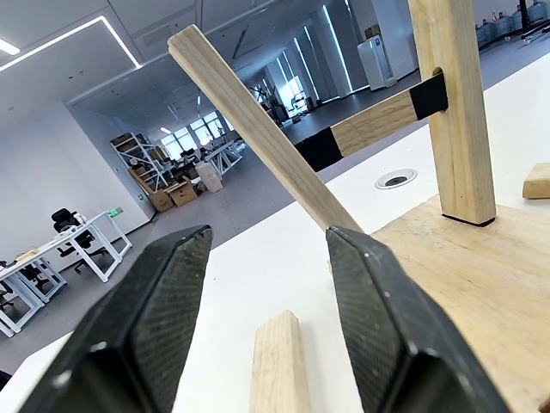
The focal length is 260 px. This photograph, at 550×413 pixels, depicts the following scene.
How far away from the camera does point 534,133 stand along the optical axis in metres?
0.327

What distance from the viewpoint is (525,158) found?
29.1 cm

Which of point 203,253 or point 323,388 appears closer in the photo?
point 203,253

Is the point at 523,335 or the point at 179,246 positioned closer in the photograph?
the point at 179,246

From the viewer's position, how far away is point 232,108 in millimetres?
158

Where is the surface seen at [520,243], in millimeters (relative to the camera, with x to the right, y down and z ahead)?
(164, 15, 173)

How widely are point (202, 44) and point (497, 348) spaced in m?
0.224

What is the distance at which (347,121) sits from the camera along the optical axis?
0.182 meters

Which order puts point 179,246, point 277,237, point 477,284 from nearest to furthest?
point 179,246 → point 477,284 → point 277,237

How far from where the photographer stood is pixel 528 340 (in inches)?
4.92

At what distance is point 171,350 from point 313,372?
159 mm

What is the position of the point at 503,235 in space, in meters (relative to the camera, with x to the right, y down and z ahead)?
(0.162, 0.011, 0.185)

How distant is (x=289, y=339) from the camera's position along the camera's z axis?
19.6cm

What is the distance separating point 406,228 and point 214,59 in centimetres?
20.7

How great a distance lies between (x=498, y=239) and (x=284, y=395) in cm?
18.0

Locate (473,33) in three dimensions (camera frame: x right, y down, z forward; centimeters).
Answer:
(12.9, -12.2, 16.8)

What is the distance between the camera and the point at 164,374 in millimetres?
62

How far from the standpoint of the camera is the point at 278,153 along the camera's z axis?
166 millimetres

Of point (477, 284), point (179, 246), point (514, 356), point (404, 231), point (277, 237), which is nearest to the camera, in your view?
point (179, 246)

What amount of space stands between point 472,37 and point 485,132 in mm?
64

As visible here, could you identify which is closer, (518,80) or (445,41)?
(445,41)

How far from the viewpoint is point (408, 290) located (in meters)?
0.059

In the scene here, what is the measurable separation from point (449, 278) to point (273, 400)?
13.9cm
